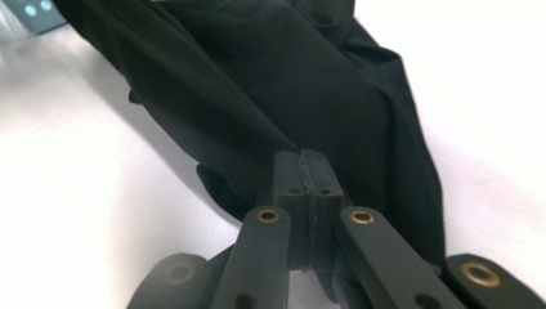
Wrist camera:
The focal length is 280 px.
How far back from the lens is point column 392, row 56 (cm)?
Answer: Its depth is about 19.6 centimeters.
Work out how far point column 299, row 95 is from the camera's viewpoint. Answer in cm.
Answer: 16.9 centimeters, roughly.
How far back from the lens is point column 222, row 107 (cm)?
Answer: Close to 15.3 centimeters.
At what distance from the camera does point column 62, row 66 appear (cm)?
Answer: Point column 62, row 66 sits about 25.9 centimeters away.
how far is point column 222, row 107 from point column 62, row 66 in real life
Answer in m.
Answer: Around 0.207 meters, point to point.
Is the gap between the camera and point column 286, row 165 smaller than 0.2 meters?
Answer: Yes
